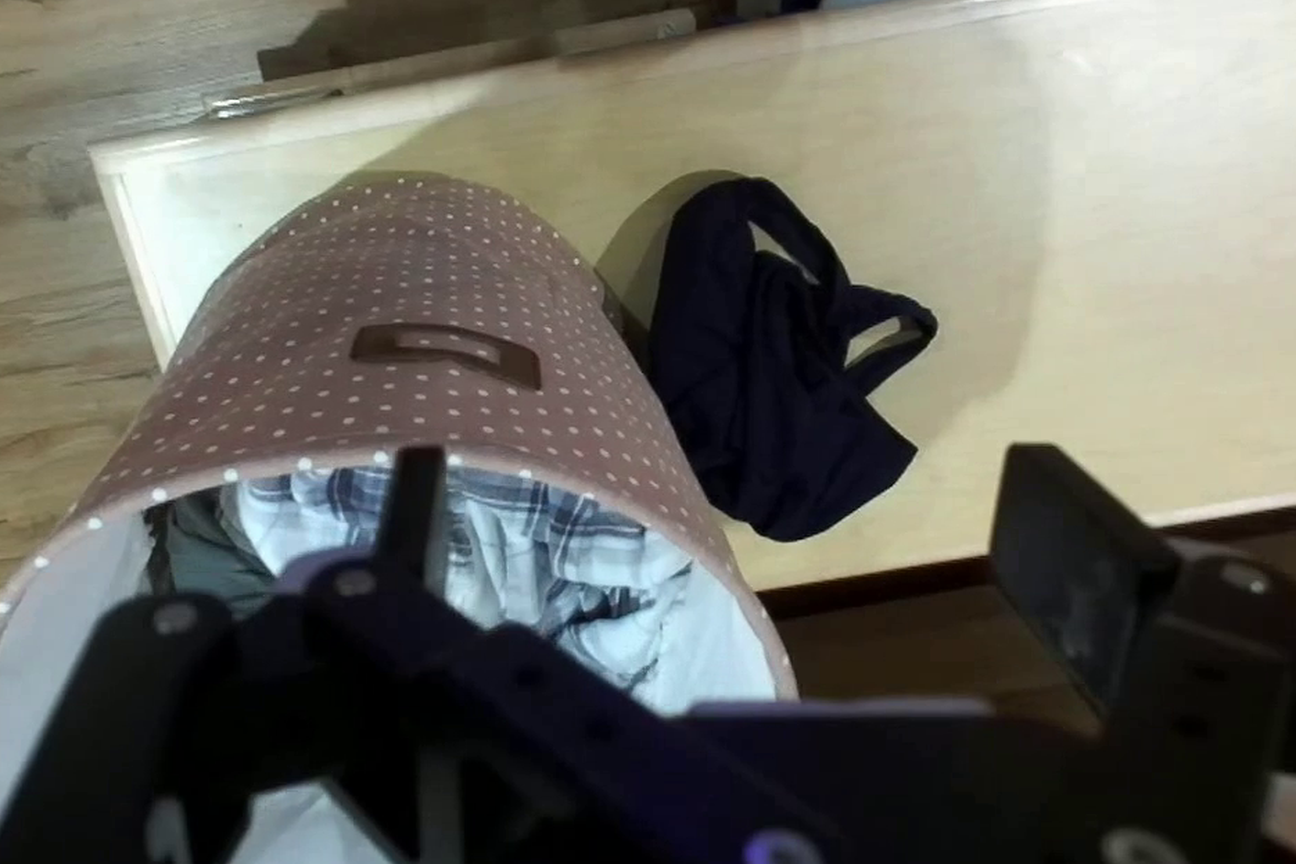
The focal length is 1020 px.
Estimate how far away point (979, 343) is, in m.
0.858
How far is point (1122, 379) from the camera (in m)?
0.876
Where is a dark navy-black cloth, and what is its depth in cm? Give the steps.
Pixel: (799, 455)
Opposite edges: (659, 276), (902, 472)
Size in the image = sqrt((902 - 659)^2 + (472 - 276)^2) = 312 px
Real size ≈ 25.3 cm
Depth = focal length * real size / size in the image = 1020 * 25.3 / 312 = 82.7 cm
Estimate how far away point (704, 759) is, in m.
0.080
